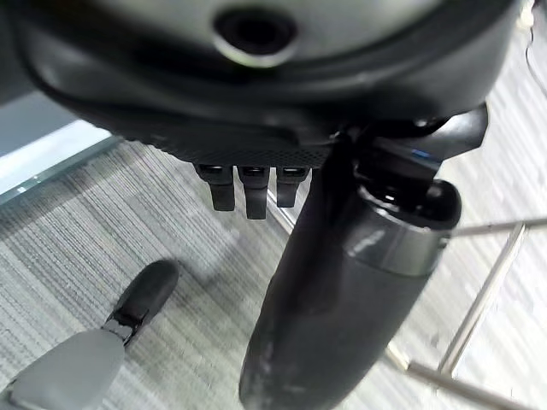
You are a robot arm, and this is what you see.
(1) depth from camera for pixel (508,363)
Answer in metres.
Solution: 0.822 metres.
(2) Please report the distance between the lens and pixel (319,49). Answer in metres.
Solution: 0.050 metres.
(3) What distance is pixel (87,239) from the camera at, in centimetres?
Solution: 51.4 centimetres.
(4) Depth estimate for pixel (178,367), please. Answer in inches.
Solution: 21.0 inches.
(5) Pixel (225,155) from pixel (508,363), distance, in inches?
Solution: 45.5 inches.
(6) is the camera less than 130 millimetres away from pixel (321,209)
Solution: Yes.
